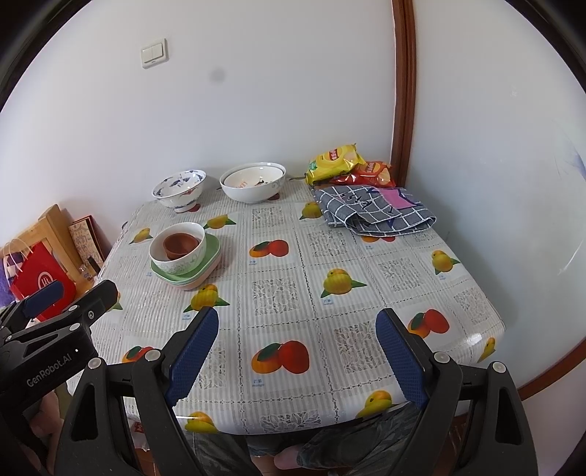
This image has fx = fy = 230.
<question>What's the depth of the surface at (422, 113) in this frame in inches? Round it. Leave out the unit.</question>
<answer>22</answer>
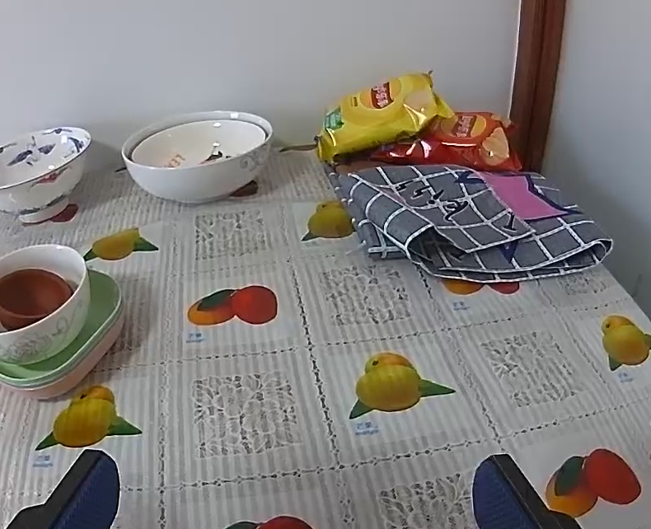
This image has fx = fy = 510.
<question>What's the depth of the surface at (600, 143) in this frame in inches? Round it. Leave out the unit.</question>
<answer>26</answer>
